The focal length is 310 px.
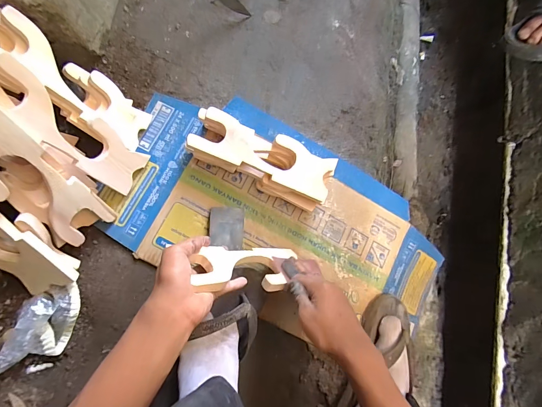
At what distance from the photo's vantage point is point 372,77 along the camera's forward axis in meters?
0.643

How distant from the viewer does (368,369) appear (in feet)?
1.077

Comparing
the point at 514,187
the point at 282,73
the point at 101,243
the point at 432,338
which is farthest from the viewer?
the point at 432,338

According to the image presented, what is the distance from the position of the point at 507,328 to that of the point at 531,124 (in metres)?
0.384

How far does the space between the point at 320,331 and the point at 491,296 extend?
0.466 metres

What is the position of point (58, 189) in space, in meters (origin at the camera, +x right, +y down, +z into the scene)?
(-0.268, -0.018, 0.372)

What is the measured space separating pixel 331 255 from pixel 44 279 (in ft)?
1.447

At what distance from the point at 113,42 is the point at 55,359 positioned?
506 mm

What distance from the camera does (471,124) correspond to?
76.5 centimetres

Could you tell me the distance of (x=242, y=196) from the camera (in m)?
0.512

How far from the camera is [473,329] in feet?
2.192

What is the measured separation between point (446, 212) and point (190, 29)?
0.709m

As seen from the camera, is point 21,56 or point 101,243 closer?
point 21,56

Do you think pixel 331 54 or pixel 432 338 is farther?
pixel 432 338

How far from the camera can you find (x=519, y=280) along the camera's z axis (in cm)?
59.5

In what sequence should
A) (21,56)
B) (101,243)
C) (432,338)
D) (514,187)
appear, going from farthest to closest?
(432,338) → (514,187) → (101,243) → (21,56)

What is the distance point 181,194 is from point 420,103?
0.698 meters

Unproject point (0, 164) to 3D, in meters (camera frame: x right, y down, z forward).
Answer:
(-0.344, -0.050, 0.371)

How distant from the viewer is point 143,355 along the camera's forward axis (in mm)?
279

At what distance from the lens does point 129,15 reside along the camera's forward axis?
0.528m

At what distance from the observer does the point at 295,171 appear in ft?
1.588

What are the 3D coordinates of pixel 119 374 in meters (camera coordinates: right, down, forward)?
(-0.136, 0.153, 0.268)

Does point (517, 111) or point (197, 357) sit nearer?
point (197, 357)
